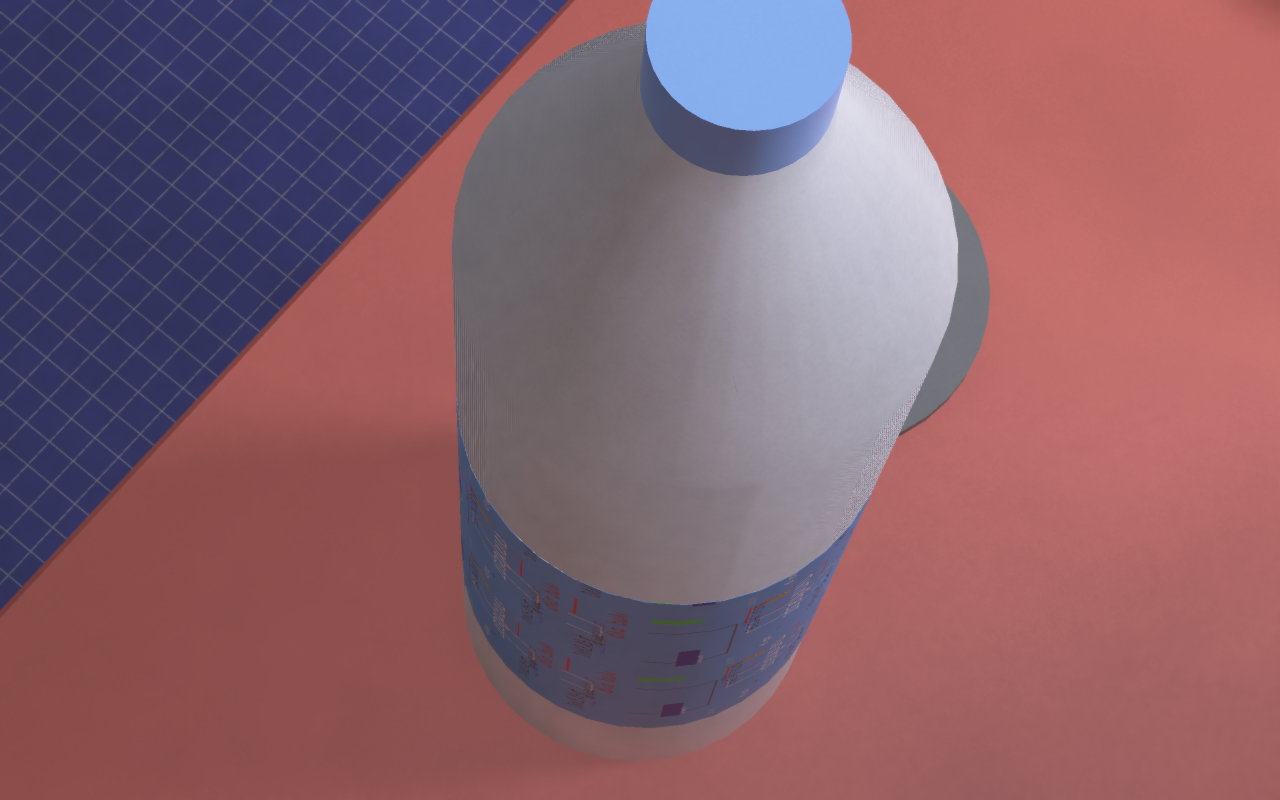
The bottle at (682, 361) appears at a camera distance of 42cm.
The range from the camera to the spot at (481, 601) is 60cm.
Seen from the camera, of the spot at (620, 57) and the spot at (964, 237) the further one is the spot at (964, 237).
The estimated depth of the spot at (556, 705) from the camera is 62cm.
The picture puts the spot at (516, 667) at a depth of 62cm.
